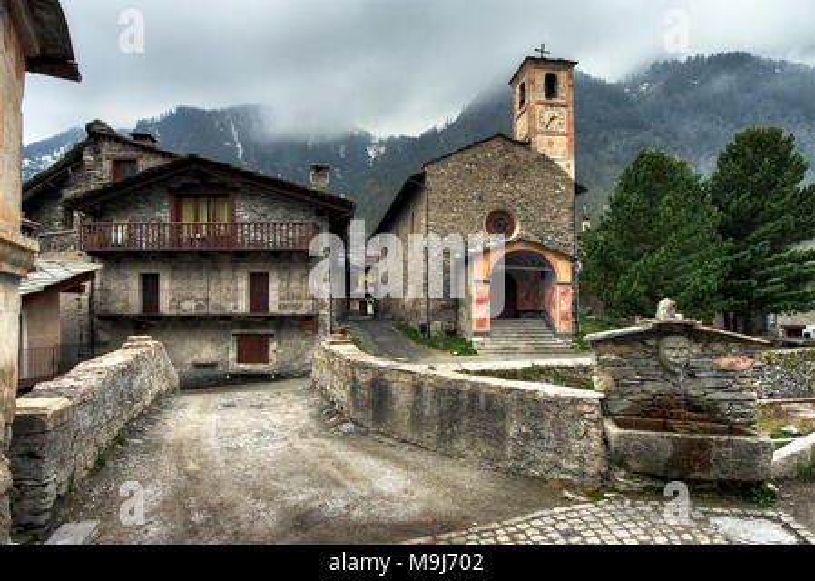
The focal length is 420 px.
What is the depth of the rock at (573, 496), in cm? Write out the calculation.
Edge pixels: (561, 491), (586, 501)
Physical span: about 29.3 cm
Span in the image = sqrt((586 - 561)^2 + (501 - 491)^2) = 27 px
Depth = focal length * physical span / span in the image = 420 * 29.3 / 27 = 455.8 cm
